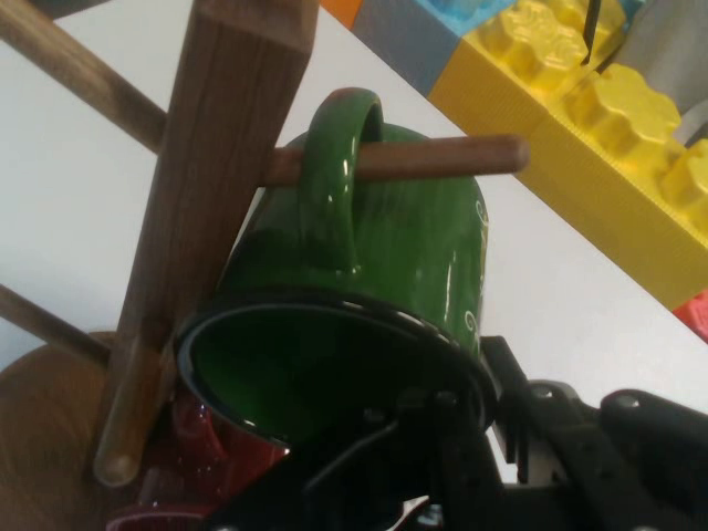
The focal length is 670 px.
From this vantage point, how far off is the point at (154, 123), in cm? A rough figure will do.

about 14 cm

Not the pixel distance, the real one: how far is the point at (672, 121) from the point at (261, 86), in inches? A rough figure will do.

about 34 in

